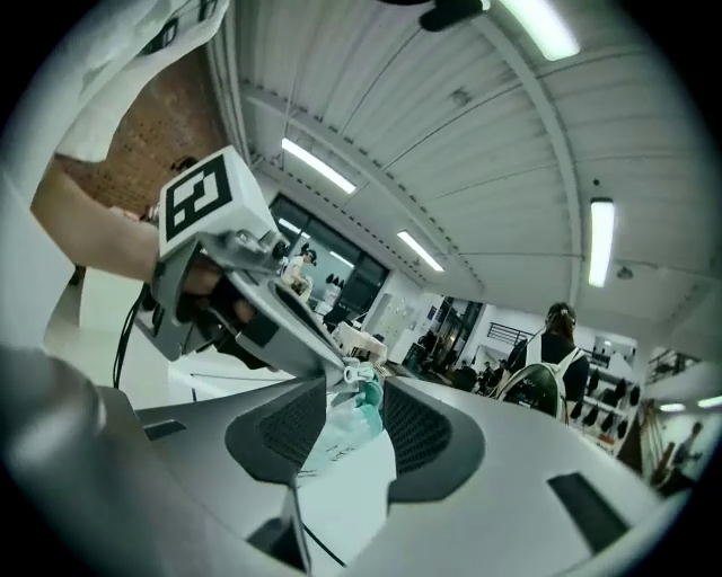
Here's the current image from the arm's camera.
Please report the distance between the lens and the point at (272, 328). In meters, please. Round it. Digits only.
0.10

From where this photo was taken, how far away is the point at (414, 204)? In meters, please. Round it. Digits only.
2.23

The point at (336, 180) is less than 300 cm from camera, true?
Yes

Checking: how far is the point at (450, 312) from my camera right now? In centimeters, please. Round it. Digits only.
439

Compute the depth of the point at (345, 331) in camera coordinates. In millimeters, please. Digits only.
2851

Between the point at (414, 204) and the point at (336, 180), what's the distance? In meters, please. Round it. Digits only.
1.15

